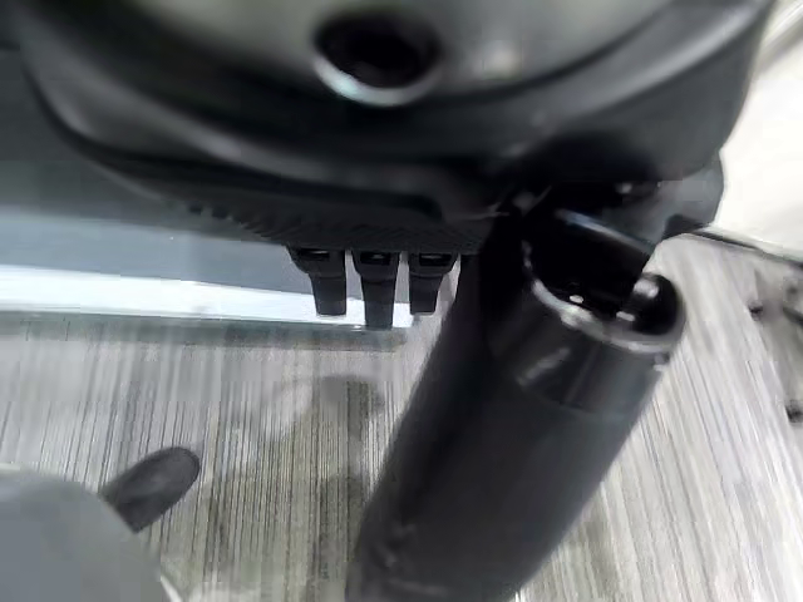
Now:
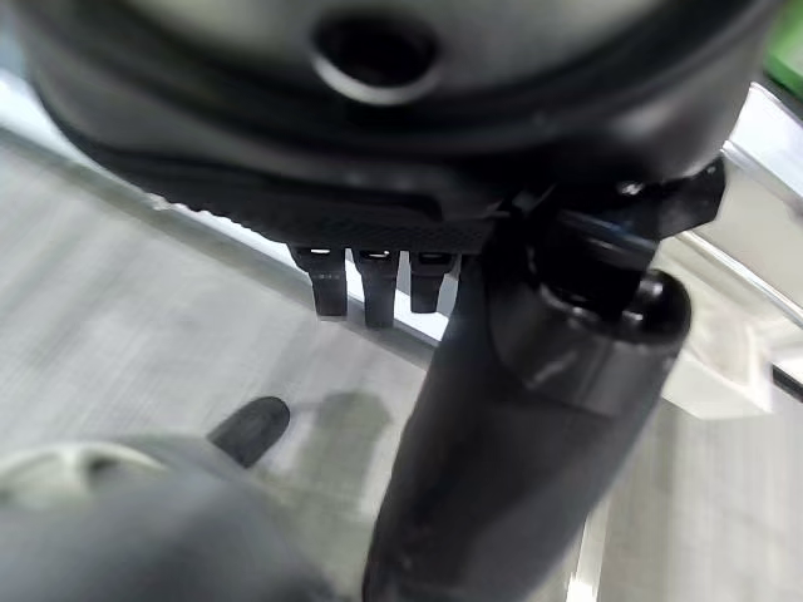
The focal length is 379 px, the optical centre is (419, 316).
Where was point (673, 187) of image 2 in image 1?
on the gripper
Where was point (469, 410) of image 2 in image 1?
on the gripper
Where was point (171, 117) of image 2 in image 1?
on the gripper
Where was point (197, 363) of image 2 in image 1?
[77, 433]
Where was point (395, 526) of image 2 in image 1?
on the gripper
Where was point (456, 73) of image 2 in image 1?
on the gripper
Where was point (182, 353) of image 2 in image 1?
[56, 428]
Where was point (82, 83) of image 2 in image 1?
on the gripper
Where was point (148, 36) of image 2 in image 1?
on the gripper
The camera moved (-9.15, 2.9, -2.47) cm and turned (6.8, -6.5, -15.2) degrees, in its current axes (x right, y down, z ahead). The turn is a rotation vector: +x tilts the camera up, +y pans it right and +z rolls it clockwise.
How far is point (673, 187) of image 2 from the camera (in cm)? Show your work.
In image 1: it moves with the camera, so can't triangulate
Depth by eye ≈ 6.0 cm
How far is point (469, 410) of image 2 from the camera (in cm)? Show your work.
In image 1: it moves with the camera, so can't triangulate
Depth by eye ≈ 6.8 cm
